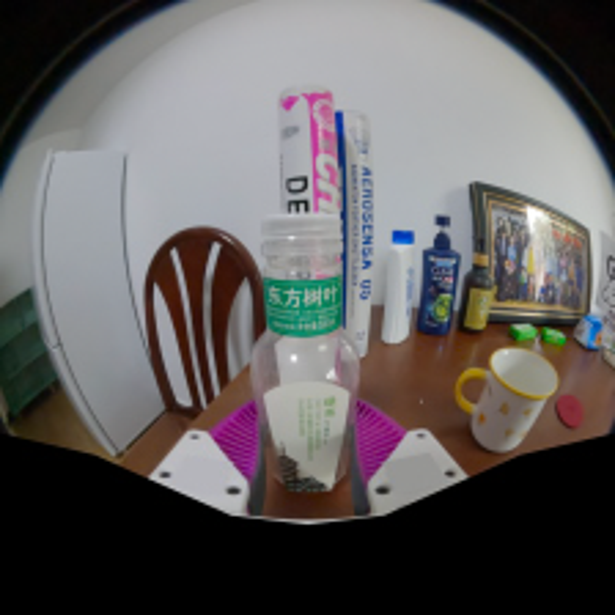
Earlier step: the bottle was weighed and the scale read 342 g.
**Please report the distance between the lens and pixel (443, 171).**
47.0 centimeters

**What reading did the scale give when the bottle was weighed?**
The scale read 342 g.

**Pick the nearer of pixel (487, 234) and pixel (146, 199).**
Pixel (487, 234)

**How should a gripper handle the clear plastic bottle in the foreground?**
Grip it gently around the body so the thin plastic isn't crushed, and keep it upright.

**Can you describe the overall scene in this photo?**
A fisheye view shows a brown table holding a clear plastic bottle, two tall tubes, several toiletry-style bottles, a mug and a framed group photo. A dark wooden chair with a slatted back stands beside the table, with a tall white cabinet-like unit behind it. The wall is plain and white, and white and magenta gripper parts appear at the bottom edge.

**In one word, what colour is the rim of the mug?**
Yellow

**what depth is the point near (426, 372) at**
32.7 centimeters

